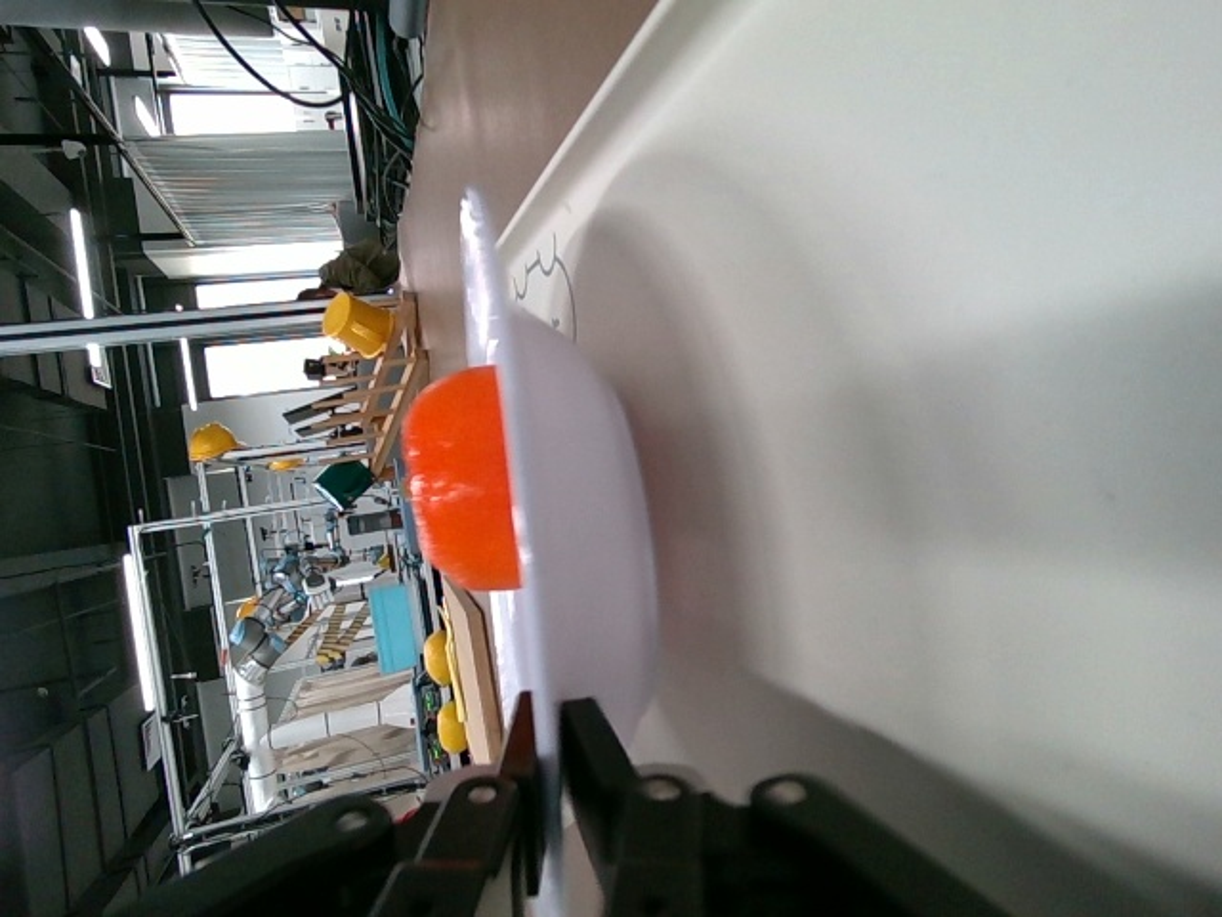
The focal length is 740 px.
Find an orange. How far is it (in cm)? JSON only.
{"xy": [455, 459], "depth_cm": 19.4}
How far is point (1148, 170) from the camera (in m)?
0.07
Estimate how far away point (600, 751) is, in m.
0.13
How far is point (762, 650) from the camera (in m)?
0.17
